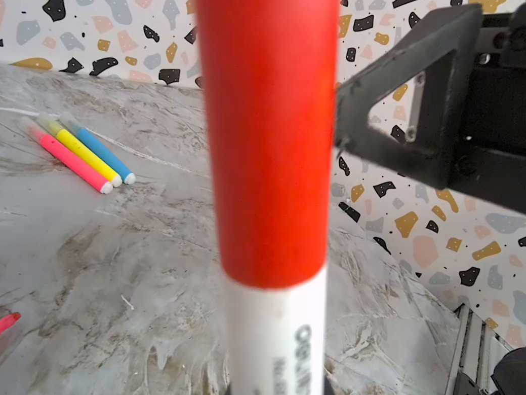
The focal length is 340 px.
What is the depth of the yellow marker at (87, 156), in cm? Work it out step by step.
True size ~ 13.8 cm
Endpoints: (39, 114), (119, 184)
Size in pixels = sqrt((119 - 39)**2 + (184 - 114)**2) = 106 px
Depth = focal length * true size / size in pixels = 340 * 13.8 / 106 = 44.3 cm
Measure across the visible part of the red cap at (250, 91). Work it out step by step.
True size ~ 1.5 cm
Endpoints: (204, 91), (334, 91)
Size in pixels = 334 - 204 = 130 px
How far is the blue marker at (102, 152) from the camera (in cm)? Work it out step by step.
True size ~ 13.6 cm
Endpoints: (61, 114), (134, 182)
Size in pixels = sqrt((134 - 61)**2 + (182 - 114)**2) = 100 px
Depth = focal length * true size / size in pixels = 340 * 13.6 / 100 = 46.2 cm
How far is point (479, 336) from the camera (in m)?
0.626
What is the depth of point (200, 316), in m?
0.350
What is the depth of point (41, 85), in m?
0.493
